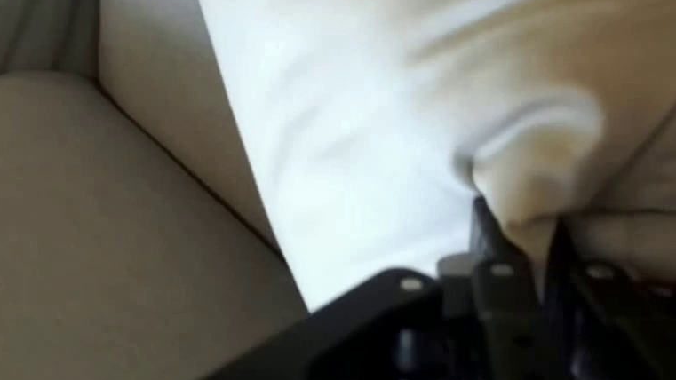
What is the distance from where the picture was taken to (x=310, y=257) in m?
0.206

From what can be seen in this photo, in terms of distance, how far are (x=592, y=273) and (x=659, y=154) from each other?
1.41 inches

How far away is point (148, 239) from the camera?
44.1 centimetres

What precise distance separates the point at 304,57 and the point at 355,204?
4.7 cm

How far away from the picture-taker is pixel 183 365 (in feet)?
1.166

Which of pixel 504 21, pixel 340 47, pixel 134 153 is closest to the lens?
pixel 504 21

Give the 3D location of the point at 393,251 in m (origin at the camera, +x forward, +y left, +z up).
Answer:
(0.178, -0.015, -0.017)

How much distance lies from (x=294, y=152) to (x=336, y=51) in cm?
3.6

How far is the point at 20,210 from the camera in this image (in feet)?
1.468

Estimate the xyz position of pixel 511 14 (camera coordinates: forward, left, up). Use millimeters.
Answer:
(152, -41, 42)

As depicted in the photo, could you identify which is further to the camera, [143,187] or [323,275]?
[143,187]

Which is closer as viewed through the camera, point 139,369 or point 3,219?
point 139,369

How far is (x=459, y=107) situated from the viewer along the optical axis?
15.5 cm

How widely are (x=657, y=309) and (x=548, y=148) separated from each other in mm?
44

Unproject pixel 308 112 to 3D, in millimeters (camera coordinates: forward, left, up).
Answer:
(196, 9, 23)

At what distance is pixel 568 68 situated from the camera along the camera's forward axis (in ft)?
0.459

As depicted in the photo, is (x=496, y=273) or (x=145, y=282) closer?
(x=496, y=273)

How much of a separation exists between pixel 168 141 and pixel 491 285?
18.35 inches

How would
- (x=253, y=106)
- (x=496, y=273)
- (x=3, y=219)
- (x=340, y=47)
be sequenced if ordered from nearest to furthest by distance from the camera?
(x=496, y=273) < (x=340, y=47) < (x=253, y=106) < (x=3, y=219)

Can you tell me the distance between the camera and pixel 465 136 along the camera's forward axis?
0.155m

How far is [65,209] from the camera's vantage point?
0.455 meters

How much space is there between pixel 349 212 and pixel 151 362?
0.215 metres

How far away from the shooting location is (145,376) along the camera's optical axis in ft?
1.139
